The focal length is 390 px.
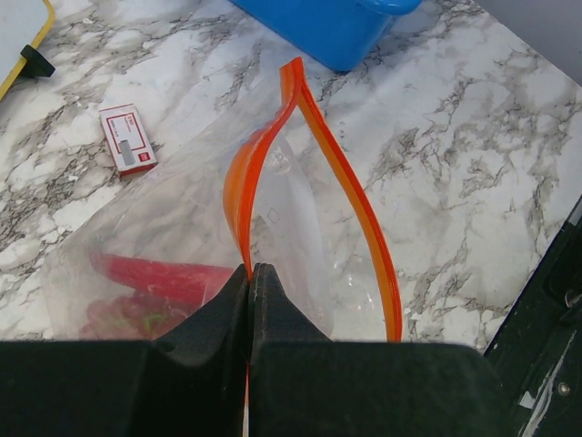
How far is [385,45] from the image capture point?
0.544m

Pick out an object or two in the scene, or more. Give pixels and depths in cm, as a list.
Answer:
- small red-and-white card (127, 138): 37.4 cm

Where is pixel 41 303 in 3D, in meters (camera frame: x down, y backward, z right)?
(0.070, -0.311, -0.205)

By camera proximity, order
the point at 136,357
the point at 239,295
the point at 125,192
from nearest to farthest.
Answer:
the point at 136,357 < the point at 239,295 < the point at 125,192

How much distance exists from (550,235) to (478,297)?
14.0cm

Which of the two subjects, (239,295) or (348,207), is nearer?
(239,295)

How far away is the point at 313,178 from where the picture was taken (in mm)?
426

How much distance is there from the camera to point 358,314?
0.377 m

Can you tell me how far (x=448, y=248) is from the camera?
43.4 cm

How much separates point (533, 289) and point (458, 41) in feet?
1.206

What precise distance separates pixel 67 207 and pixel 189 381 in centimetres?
35.8

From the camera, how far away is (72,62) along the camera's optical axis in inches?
16.15

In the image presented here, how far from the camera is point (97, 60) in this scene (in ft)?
1.375

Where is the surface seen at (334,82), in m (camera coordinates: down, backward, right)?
(-0.168, -0.492, 0.053)

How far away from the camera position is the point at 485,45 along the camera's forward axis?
59.8cm

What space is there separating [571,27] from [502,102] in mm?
193

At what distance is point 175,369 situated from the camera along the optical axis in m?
0.042
